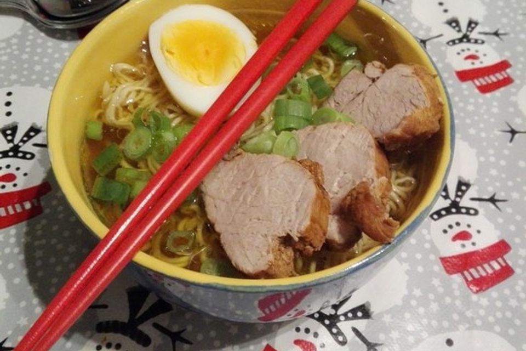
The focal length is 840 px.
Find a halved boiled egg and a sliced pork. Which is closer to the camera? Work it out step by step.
Halved boiled egg: at (199, 52), depth: about 35.9 cm
Sliced pork: at (267, 211), depth: about 29.9 cm
Comparison: 29.9 < 35.9
Closer to the camera: sliced pork
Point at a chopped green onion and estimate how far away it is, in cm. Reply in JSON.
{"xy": [218, 268], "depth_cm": 30.5}
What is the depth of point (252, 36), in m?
0.364
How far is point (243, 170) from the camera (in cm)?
31.3
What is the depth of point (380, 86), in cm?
33.1
